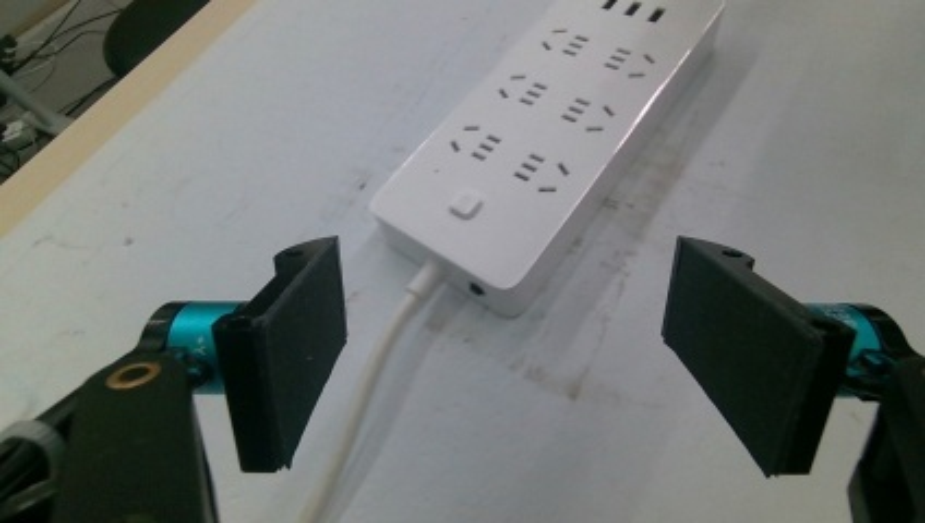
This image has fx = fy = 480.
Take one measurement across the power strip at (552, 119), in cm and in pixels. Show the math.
Real size ≈ 8.9 cm
Edges: (491, 75), (623, 171)
Size in pixels = √((623 - 491)² + (171 - 75)²) = 163 px
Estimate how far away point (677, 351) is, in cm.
11.4
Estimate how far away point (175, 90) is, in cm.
35.7
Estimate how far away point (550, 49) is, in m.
0.26
